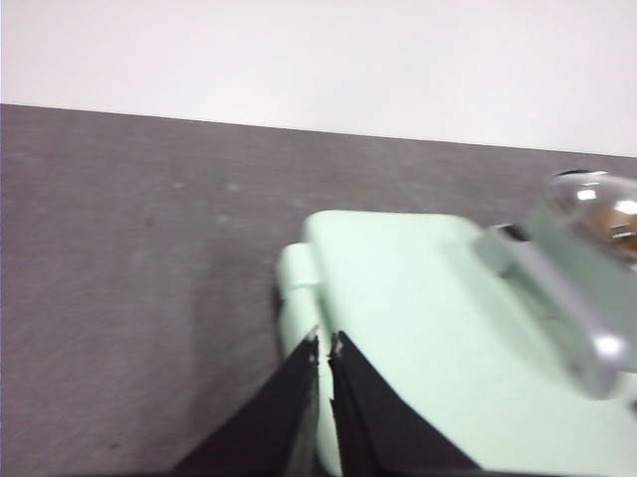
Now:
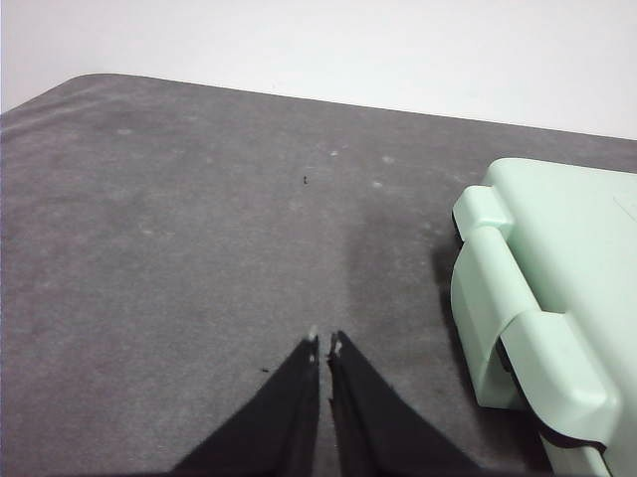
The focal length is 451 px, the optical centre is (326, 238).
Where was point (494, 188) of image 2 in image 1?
[310, 245]
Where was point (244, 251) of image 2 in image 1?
[87, 319]
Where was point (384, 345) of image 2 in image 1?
[226, 396]
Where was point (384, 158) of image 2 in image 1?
[230, 186]
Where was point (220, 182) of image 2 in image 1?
[56, 237]
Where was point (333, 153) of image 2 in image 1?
[178, 185]
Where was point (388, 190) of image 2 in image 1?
[233, 224]
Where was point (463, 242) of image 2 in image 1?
[282, 301]
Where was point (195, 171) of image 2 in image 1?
[26, 226]
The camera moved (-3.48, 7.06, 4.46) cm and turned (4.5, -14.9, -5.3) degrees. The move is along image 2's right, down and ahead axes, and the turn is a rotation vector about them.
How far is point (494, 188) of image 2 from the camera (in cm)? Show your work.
In image 1: (310, 245)
Lens distortion: small
Corrected for the turn = (310, 245) rotated by (-4.5, 14.9, 5.3) degrees = (427, 285)
Disparity in y = 285 - 188 = 97 px
Pixels from centre = 285 - 238 = 47 px
Depth = (focal length * move down - pixels from centre * move ahead) / disparity = (451 * 7.06 - 47 * 4.46) / 97 = (3184.06 - 209.62) / 97 = 2974.44 / 97 = 30.7 cm
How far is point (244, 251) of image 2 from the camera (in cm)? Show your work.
In image 1: (87, 319)
Lens distortion: small
Corrected for the turn = (87, 319) rotated by (-4.5, 14.9, 5.3) degrees = (212, 331)
Disparity in y = 331 - 251 = 80 px
Pixels from centre = 331 - 238 = 93 px
Depth = (focal length * move down - pixels from centre * move ahead) / disparity = (451 * 7.06 - 93 * 4.46) / 80 = (3184.06 - 414.78) / 80 = 2769.28 / 80 = 34.6 cm
